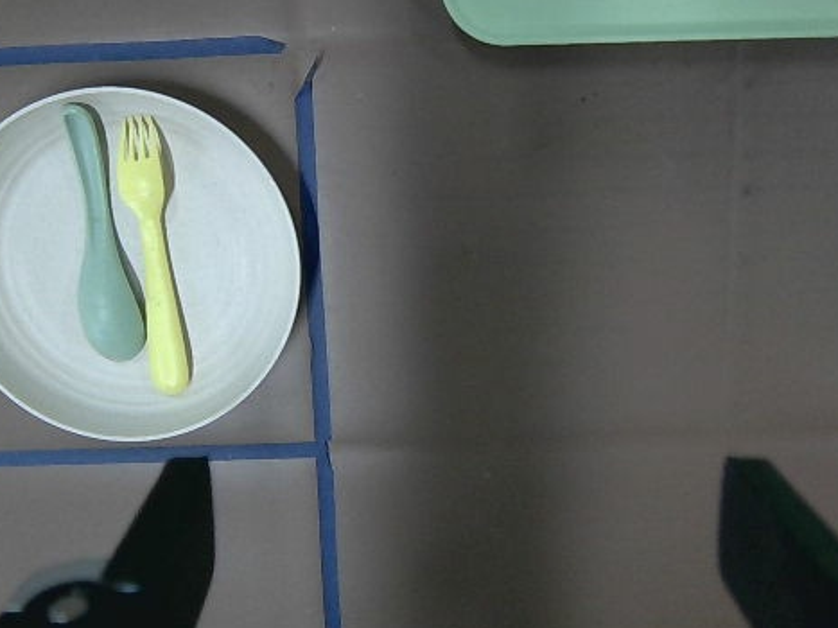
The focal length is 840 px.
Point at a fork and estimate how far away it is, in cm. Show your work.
Pixel: (142, 153)
Opposite edges: (132, 116), (172, 393)
Span in the image = sqrt((172 - 132)**2 + (393 - 116)**2) = 280 px
True span ~ 16.1 cm
Depth = focal length * true span / span in the image = 840 * 16.1 / 280 = 48.3 cm
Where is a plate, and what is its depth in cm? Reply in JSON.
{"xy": [13, 209], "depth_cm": 47.8}
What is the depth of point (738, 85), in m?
0.46
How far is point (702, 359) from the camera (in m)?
0.49
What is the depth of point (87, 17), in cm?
45.8
